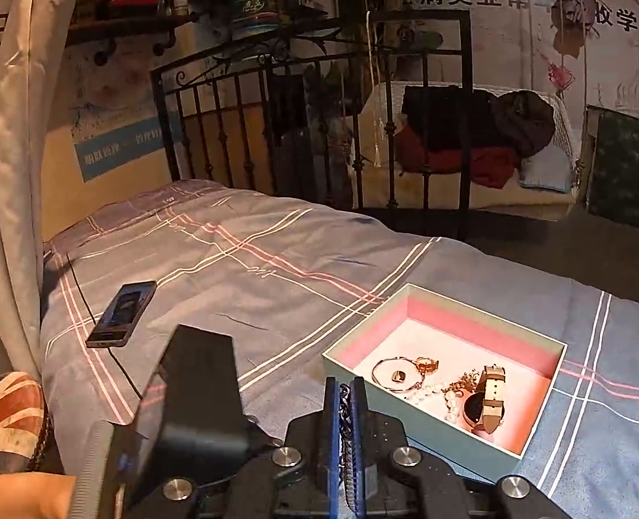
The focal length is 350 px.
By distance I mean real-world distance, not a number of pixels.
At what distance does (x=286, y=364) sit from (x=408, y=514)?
0.342 metres

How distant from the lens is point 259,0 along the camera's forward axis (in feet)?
4.499

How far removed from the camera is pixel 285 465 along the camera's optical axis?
2.80 inches

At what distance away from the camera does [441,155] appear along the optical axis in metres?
1.493

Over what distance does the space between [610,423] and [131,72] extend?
176.6 cm

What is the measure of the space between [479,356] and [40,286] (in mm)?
775

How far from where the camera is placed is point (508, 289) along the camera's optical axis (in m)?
0.452

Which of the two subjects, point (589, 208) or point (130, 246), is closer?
point (130, 246)

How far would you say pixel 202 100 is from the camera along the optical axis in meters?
1.290

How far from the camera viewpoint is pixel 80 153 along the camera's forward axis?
1.096 metres

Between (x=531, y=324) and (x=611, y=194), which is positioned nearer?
(x=531, y=324)

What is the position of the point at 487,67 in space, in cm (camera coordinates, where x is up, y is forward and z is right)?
(146.8, 212.4, 120.9)

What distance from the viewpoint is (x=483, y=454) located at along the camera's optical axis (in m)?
0.215

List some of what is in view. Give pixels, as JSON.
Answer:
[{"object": "vertical banner", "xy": [8, 2]}]

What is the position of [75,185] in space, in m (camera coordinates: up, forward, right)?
(0.310, 1.098, -0.938)

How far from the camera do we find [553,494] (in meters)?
0.192

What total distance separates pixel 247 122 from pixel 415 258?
38.01 inches

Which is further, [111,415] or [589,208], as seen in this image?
[589,208]
